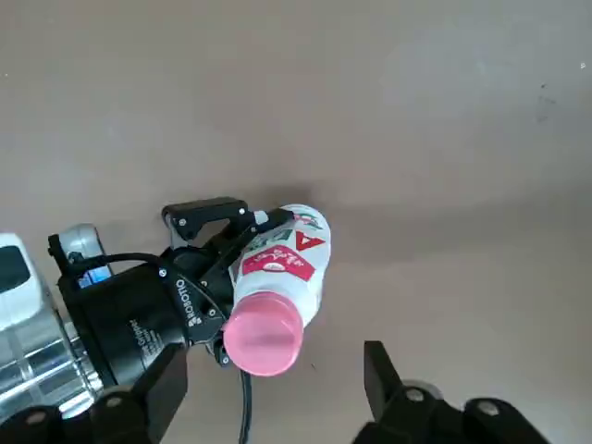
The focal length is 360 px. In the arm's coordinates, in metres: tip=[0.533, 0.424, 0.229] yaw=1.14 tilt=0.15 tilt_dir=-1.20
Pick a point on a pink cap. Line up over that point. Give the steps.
Pink cap: pixel (264, 335)
Going straight down, the gripper lands at: (286, 319)
Error right in the picture ≈ -0.011 m
Error up in the picture ≈ -0.007 m
Picture right, in the arm's axes = (cos(yaw), sin(yaw)) = (cos(1.14), sin(1.14)) = (0.418, 0.909)
Picture up, in the arm's axes = (-sin(yaw), cos(yaw)) = (-0.909, 0.418)
Move = error right * picture right + error up * picture up = -0.011 * (0.418, 0.909) + (-0.007) * (-0.909, 0.418) = (0.002, -0.013) m
Goal = tip + move = (0.533, 0.424) + (0.002, -0.013) = (0.535, 0.411) m
Distance to move = sqrt(0.002^2 + (-0.013)^2) = 0.013 m
Lined up before moving (within 0.02 m)? 0.013 < 0.02, so yes
